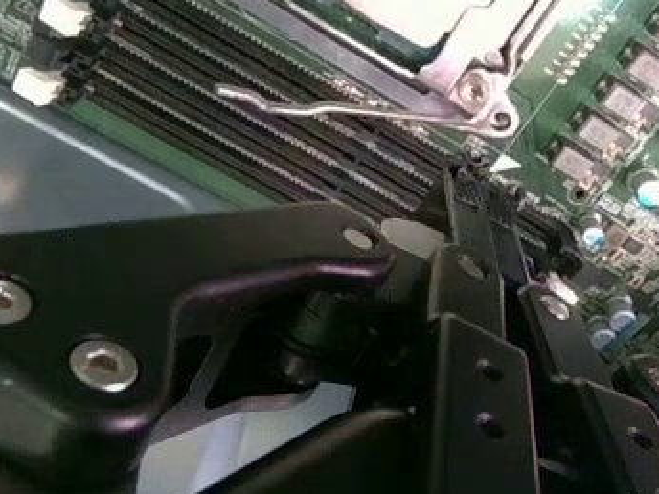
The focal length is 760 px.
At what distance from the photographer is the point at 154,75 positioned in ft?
0.667

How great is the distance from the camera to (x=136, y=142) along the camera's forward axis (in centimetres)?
21.6

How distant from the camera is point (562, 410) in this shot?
101 mm

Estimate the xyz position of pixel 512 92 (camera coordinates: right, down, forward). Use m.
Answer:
(0.049, -0.041, 0.198)

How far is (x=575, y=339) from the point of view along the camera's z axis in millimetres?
118

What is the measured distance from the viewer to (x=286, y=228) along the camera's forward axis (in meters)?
0.109

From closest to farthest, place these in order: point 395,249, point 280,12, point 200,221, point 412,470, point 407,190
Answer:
point 412,470 → point 200,221 → point 395,249 → point 280,12 → point 407,190

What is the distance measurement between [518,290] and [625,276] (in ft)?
0.363

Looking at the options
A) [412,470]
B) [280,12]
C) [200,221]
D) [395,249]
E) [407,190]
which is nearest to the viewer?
[412,470]

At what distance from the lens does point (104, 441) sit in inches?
2.77

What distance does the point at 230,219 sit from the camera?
10.5cm

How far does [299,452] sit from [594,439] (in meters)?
0.037

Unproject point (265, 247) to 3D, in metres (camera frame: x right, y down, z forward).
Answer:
(-0.008, 0.000, 0.103)

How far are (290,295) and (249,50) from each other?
0.111 metres

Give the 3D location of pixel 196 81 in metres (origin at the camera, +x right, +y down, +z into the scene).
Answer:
(-0.034, -0.043, 0.204)

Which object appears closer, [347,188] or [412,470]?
[412,470]

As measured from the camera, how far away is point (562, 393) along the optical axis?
0.103 metres

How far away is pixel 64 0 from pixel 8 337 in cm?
13.2

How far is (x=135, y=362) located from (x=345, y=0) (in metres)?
0.129

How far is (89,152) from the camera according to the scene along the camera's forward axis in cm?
21.2

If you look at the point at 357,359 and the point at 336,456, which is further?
the point at 357,359

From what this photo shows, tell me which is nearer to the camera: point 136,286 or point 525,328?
point 136,286

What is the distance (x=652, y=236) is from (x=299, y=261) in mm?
149
